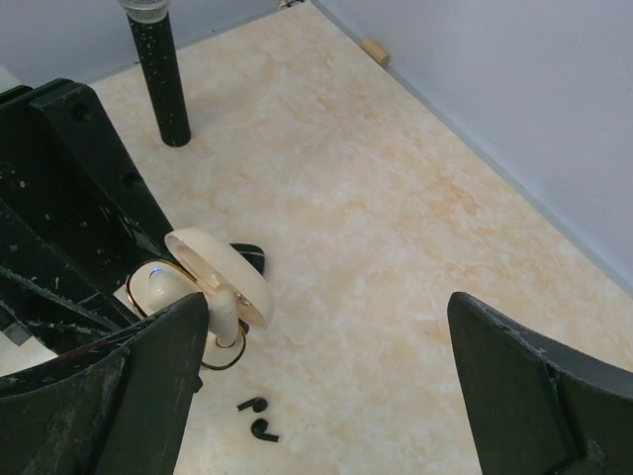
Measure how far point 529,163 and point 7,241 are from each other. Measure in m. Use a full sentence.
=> distance from point 529,163 to point 7,241 is roughly 0.636 meters
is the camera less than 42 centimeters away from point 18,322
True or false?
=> True.
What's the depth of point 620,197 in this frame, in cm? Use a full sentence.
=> The camera sees point 620,197 at a depth of 53.3 centimeters.
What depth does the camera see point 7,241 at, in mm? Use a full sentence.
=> The camera sees point 7,241 at a depth of 156 millimeters.
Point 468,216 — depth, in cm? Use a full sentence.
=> Relative to the camera, point 468,216 sits at a depth of 58.6 centimeters.
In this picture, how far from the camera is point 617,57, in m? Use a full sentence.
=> In camera coordinates, point 617,57 has a depth of 0.456 meters.
